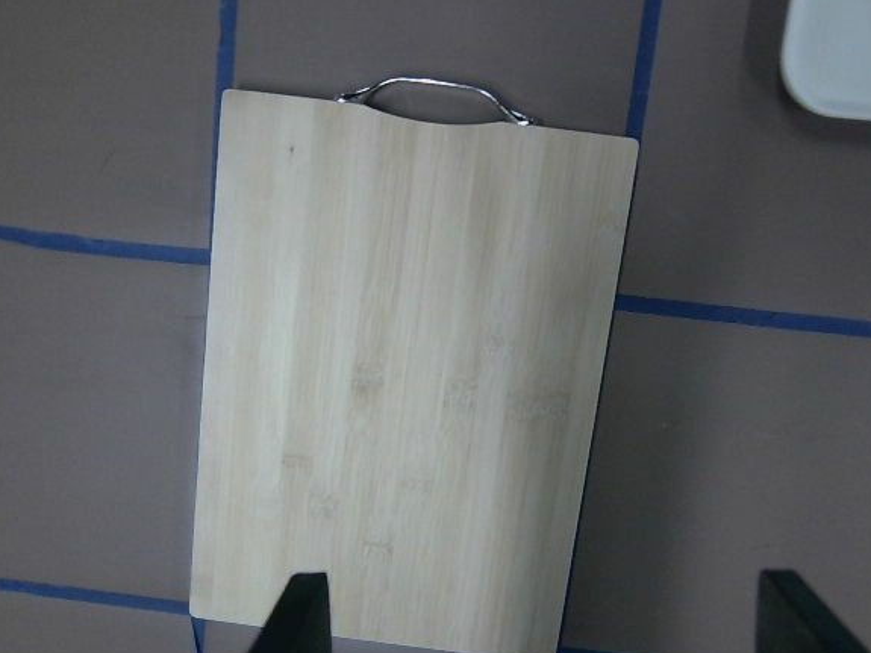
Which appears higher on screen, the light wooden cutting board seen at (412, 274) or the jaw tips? The light wooden cutting board seen at (412, 274).
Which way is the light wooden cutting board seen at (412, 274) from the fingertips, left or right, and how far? 5.6cm left.
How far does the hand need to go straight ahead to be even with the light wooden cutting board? 26.8cm.
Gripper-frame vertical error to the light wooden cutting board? 6.5cm up.
